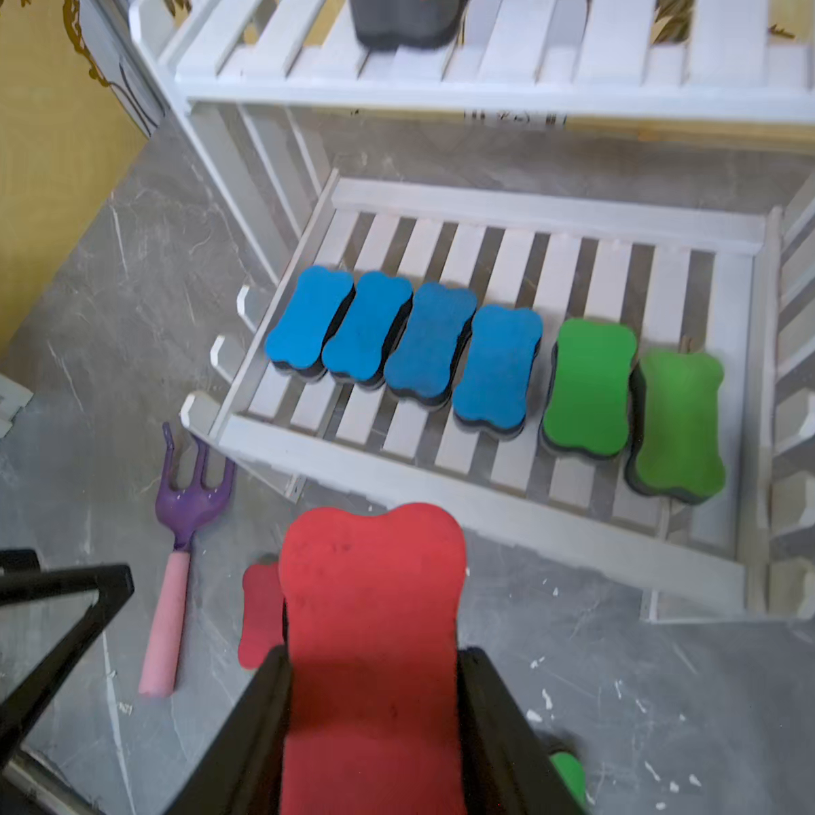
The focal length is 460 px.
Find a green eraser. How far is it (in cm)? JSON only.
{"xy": [583, 426], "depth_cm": 23.0}
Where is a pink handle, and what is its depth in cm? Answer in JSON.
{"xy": [167, 623], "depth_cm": 37.0}
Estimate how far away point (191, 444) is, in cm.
45.5
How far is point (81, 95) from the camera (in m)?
0.621
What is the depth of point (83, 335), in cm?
54.4
